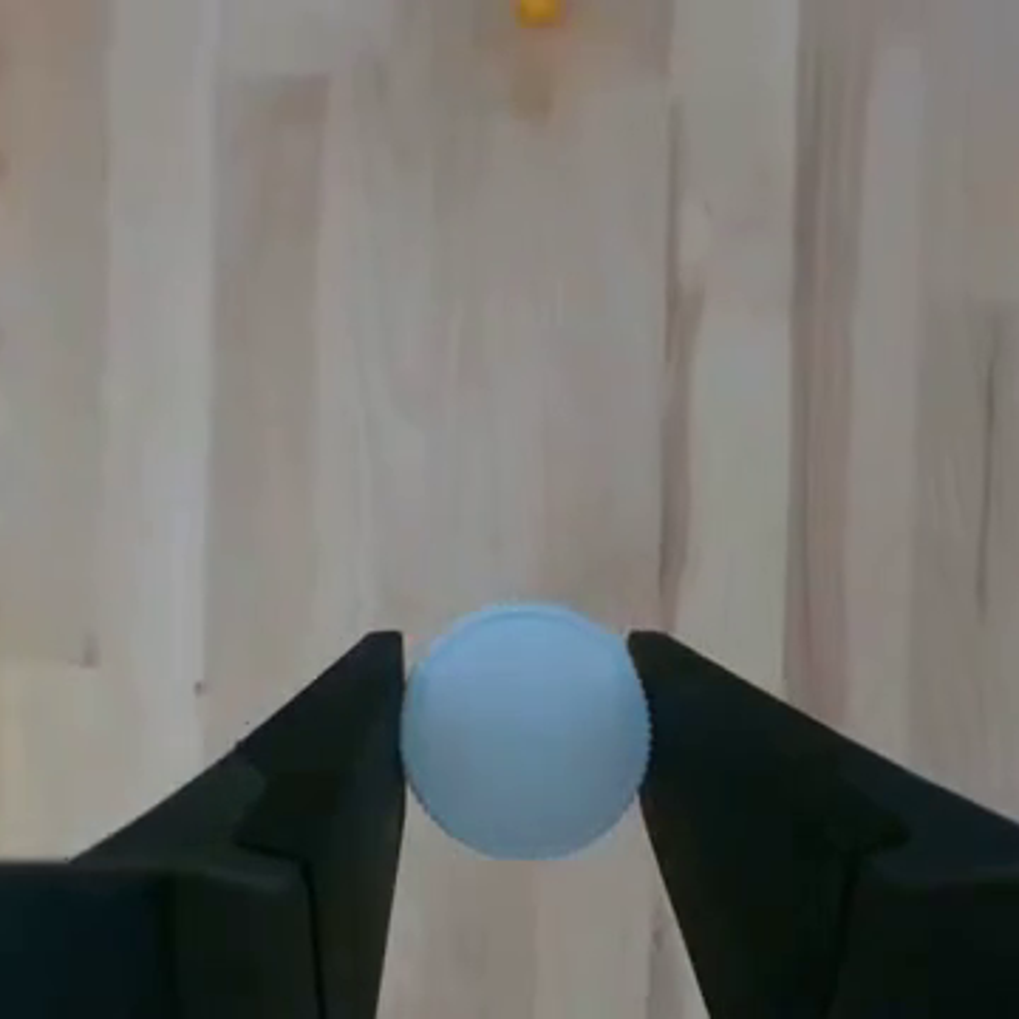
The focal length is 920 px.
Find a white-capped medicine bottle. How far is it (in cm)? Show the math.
Pixel: (522, 728)
Edges: (525, 601), (525, 859)
Size in the image = 859 − 601 = 258 px
Actual size ≈ 2.6 cm
Distance from the camera = focal length × actual size / size in the image = 920 × 2.6 / 258 = 9.3 cm
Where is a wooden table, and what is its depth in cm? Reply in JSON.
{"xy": [372, 338], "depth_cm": 37.4}
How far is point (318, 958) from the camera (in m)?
0.063
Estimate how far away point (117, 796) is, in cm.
39.1
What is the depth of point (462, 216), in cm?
36.8
